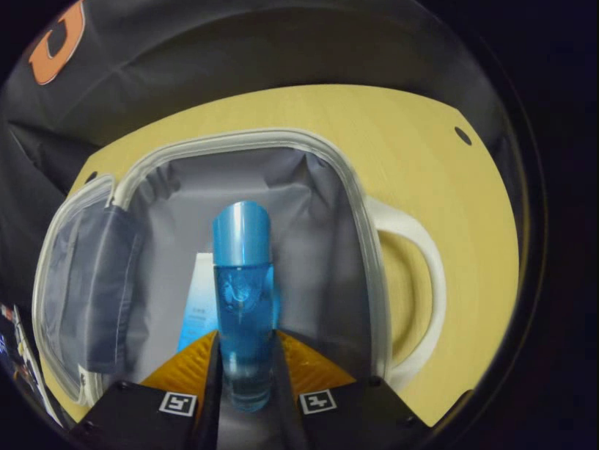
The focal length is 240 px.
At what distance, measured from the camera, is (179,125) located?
1.322ft

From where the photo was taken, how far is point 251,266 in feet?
0.420

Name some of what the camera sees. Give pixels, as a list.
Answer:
- tube (196, 309)
- clear blue bottle (243, 283)
- white handle (440, 291)

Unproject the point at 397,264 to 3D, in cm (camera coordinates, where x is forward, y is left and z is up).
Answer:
(22.5, -10.5, -4.5)

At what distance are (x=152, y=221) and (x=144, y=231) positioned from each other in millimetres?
16

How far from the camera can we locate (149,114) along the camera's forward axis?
0.443 meters

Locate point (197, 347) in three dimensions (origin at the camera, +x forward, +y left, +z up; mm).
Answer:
(114, 59, -88)

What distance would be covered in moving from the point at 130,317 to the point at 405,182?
34.3 cm

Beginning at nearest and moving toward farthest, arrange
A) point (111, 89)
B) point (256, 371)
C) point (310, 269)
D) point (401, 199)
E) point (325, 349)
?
point (256, 371)
point (325, 349)
point (310, 269)
point (401, 199)
point (111, 89)

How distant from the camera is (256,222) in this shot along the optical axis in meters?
0.135

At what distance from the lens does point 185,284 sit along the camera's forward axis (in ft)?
0.596

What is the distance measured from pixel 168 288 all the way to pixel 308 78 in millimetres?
489

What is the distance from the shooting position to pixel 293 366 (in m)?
0.103

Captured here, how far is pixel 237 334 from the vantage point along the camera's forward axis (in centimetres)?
12.3

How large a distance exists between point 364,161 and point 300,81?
279mm

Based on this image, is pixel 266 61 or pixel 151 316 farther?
pixel 266 61

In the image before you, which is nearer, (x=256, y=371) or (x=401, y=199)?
(x=256, y=371)

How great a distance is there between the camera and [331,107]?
35.8 cm
